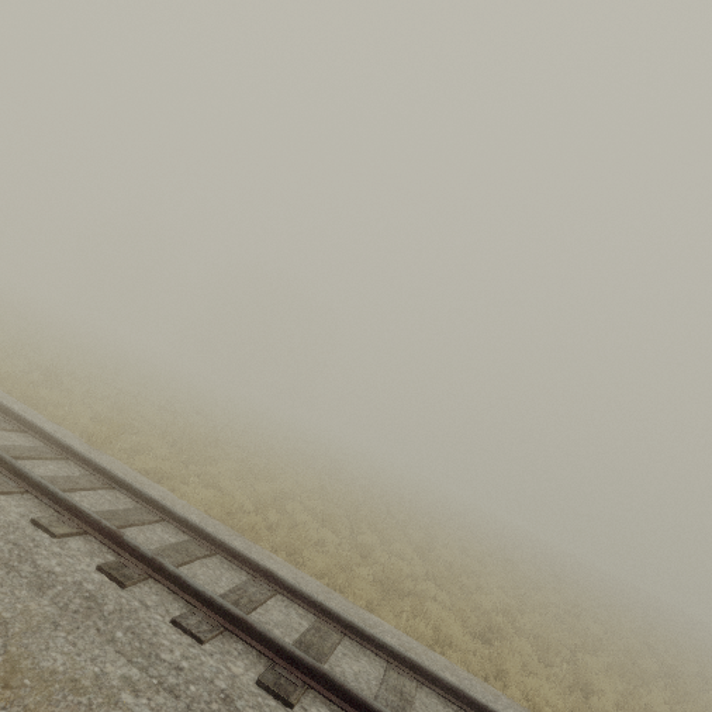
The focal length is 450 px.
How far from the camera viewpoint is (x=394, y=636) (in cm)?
729

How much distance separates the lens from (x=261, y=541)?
890cm

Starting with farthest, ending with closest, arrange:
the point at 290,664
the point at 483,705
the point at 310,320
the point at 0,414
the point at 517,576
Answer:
the point at 310,320 → the point at 517,576 → the point at 0,414 → the point at 483,705 → the point at 290,664

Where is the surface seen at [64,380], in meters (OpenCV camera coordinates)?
(-10.17, 0.87, 15.77)

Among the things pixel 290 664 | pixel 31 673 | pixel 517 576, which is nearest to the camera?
pixel 31 673

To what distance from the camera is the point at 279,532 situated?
33.7 feet

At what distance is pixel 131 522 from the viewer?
640cm

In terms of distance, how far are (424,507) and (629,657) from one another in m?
16.4

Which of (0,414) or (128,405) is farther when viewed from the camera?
(128,405)

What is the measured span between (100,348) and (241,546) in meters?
27.0

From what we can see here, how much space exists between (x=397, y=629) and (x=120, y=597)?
4.92 meters

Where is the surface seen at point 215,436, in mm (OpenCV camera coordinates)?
(-5518, 3207, 17830)

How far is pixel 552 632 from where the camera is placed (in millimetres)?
12162

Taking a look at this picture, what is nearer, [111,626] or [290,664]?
[111,626]

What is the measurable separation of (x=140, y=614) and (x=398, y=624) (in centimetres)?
551

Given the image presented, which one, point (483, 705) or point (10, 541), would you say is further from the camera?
point (483, 705)

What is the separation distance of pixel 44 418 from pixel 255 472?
702cm

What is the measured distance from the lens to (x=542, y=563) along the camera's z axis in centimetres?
2716

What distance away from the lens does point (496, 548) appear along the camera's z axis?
79.5 ft
